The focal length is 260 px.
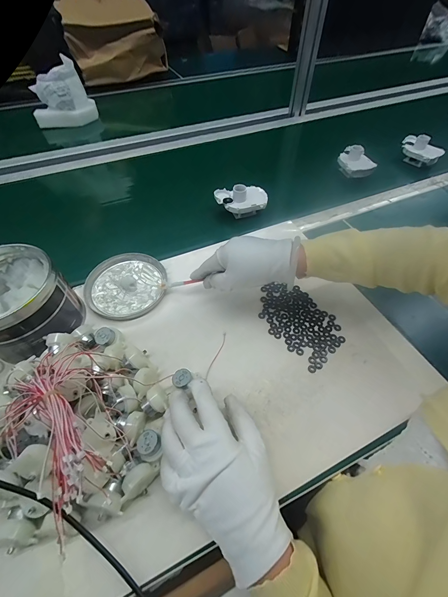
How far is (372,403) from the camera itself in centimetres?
32.7

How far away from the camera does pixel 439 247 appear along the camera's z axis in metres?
0.294

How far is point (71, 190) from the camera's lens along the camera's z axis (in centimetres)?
145.4

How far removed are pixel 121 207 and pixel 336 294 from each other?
1.490 m

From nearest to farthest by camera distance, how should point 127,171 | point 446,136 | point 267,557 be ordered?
1. point 267,557
2. point 446,136
3. point 127,171

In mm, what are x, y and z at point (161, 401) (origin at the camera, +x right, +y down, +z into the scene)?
(-72, 120, 308)

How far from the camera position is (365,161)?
0.615 metres

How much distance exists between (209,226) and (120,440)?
1.467 meters

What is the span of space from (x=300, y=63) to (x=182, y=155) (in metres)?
0.760

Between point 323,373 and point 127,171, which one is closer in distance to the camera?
point 323,373

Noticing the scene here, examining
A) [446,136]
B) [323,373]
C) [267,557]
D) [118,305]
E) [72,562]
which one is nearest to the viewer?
[267,557]

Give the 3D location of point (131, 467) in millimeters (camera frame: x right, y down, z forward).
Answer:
(-96, 177, 276)

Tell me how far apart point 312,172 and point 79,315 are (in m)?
0.962

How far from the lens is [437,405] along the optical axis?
247 mm

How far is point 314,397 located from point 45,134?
1013 mm

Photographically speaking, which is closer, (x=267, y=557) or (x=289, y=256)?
(x=267, y=557)

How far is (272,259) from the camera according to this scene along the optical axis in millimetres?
330

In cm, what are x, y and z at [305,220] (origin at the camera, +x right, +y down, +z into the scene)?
(16.5, -15.8, 53.7)

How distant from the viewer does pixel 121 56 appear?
34.53 inches

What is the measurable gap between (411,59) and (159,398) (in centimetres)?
195.0

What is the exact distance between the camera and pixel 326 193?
1057 millimetres

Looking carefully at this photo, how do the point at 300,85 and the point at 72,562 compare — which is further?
the point at 300,85

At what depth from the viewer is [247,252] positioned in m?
0.341
